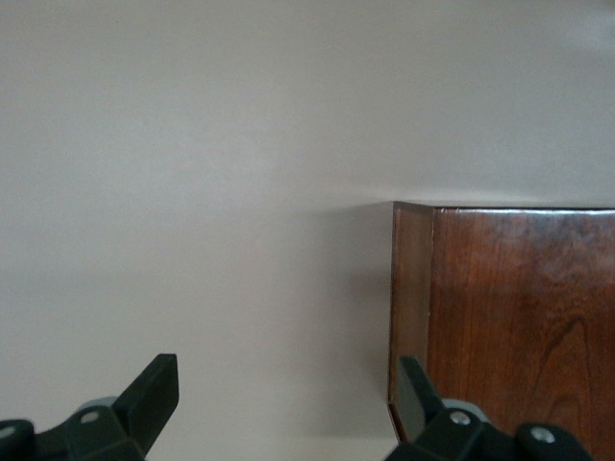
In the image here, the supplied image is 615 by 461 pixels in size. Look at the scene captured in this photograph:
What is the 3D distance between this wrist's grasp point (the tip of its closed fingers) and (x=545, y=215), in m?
0.34

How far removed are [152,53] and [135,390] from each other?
0.60m

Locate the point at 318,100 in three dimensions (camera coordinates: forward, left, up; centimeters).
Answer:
(57.9, -1.2, 20.9)

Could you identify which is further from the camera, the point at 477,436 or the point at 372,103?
the point at 372,103

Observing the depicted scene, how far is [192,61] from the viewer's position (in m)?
0.58

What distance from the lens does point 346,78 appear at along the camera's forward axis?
0.57m

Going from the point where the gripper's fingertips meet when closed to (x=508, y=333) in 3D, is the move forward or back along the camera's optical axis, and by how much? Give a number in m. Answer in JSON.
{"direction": "forward", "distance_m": 0.230}

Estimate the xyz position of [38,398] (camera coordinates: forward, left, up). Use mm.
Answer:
(645, 474, -286)

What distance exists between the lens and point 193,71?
22.80 inches

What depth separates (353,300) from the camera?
61.2 cm

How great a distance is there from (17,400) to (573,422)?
2.751ft

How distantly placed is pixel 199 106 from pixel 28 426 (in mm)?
557

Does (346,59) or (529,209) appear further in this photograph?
(346,59)

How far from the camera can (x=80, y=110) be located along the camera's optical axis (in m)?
0.59

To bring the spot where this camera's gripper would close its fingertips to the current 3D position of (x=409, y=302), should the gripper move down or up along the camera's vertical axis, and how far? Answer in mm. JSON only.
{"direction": "down", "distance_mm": 26}

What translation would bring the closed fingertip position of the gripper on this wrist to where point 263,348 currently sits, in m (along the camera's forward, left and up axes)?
(0.462, 0.068, -0.129)

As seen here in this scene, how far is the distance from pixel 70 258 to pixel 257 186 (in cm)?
33.7

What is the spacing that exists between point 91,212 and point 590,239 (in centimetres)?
68.9

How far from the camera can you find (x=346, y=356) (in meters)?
0.62

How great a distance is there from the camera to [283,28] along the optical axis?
569mm

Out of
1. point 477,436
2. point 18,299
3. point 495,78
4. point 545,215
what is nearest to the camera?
point 477,436

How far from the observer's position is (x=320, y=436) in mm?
640

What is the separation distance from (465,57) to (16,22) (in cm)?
69.6

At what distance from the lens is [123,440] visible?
91 mm

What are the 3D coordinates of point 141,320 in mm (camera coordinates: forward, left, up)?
(626, 285, -145)

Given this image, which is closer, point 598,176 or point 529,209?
point 529,209

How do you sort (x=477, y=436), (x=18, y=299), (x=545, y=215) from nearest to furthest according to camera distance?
(x=477, y=436), (x=545, y=215), (x=18, y=299)
